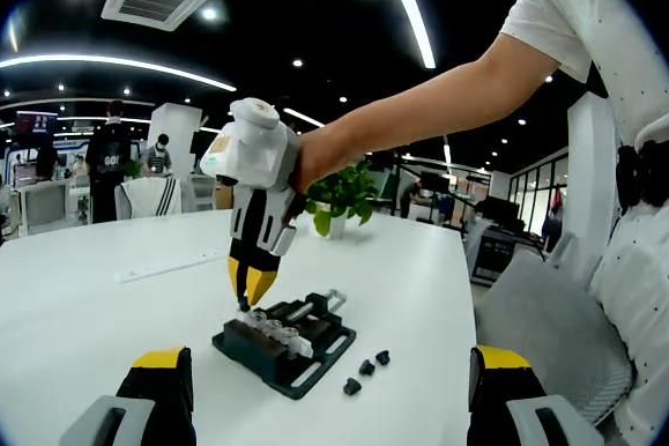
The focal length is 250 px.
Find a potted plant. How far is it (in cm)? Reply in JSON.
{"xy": [348, 198], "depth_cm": 83.2}
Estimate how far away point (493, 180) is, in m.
5.225
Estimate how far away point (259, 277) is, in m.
0.239
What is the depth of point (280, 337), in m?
0.239
